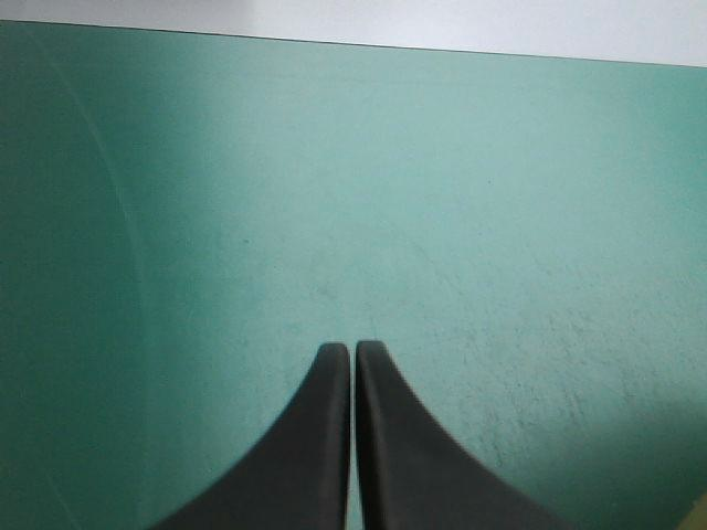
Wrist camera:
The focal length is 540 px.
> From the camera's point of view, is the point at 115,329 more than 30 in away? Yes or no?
no
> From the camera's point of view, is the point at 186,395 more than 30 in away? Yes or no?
no
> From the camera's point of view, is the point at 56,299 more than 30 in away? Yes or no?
no
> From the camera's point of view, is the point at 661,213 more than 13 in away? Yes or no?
yes
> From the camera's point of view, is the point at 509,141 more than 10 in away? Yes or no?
yes
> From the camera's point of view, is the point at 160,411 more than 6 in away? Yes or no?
yes
